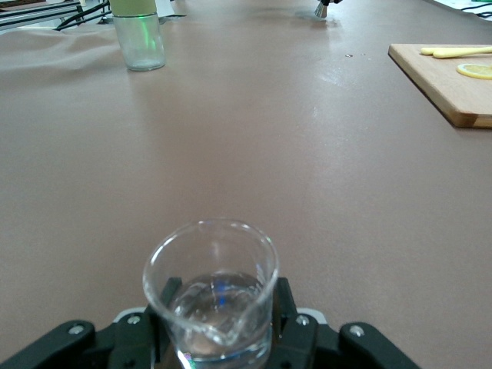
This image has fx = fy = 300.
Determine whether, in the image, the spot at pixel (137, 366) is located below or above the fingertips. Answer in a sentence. The spot at pixel (137, 366) appears below the fingertips in the image.
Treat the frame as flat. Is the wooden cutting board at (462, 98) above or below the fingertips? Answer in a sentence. In the frame, the wooden cutting board at (462, 98) is above the fingertips.
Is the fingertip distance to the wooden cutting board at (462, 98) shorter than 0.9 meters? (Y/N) Y
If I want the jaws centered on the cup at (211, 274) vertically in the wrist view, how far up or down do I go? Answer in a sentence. Offset is 0.008 meters up.
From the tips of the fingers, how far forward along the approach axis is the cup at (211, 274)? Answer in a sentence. It's 0.007 meters.
